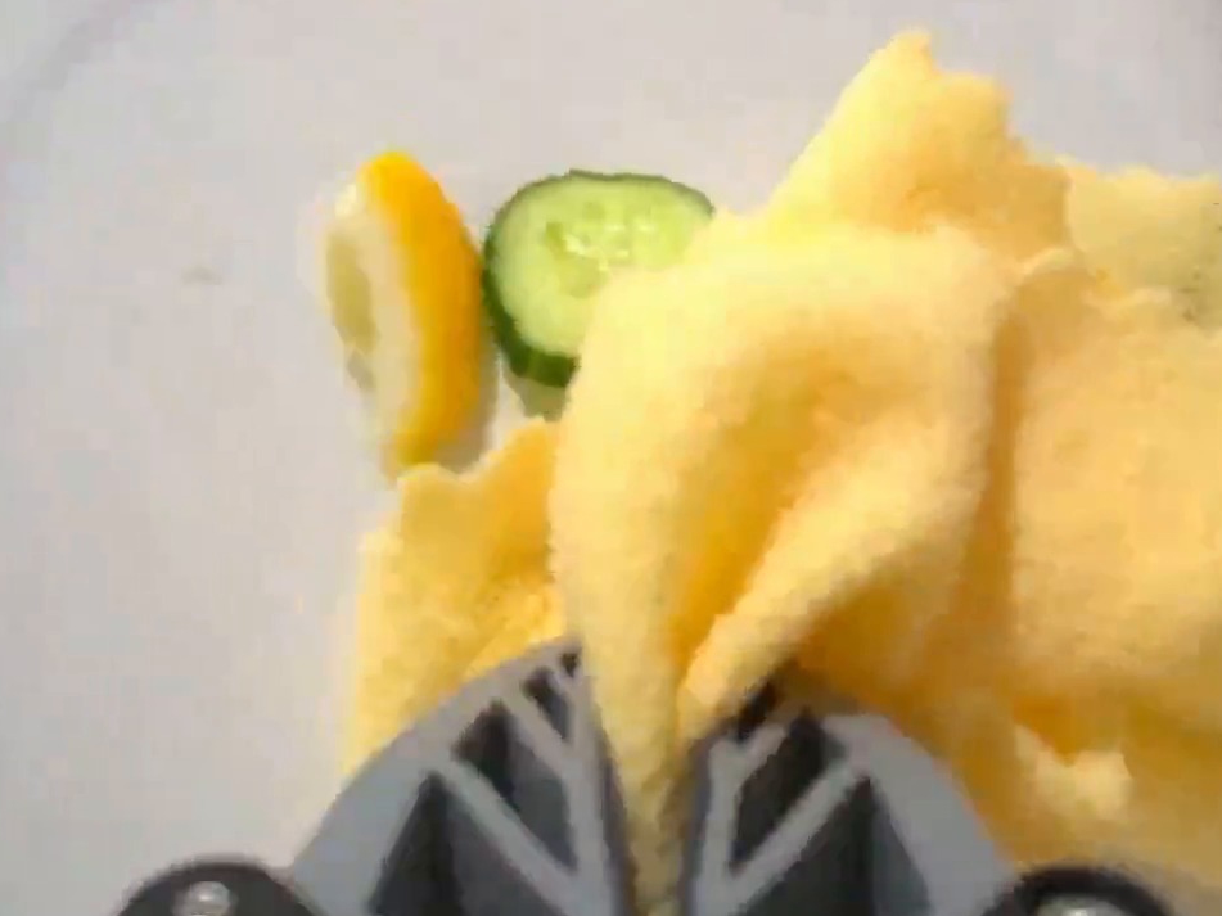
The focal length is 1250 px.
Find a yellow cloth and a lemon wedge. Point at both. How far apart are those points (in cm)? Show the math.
Yellow cloth: at (952, 446), depth: about 9.9 cm
Lemon wedge: at (393, 260), depth: about 12.8 cm
Offset across the image: about 5.4 cm
Depth offset = 12.8 - 9.9 = 2.9 cm
Straight-line distance = sqrt(offset across the image^2 + depth offset^2) = sqrt(5.4^2 + 2.9^2) = 6.1 cm
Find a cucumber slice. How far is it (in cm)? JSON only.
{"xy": [564, 233], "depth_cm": 13.9}
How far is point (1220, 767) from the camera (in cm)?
12.6
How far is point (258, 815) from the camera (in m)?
0.105
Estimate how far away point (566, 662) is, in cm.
9.8
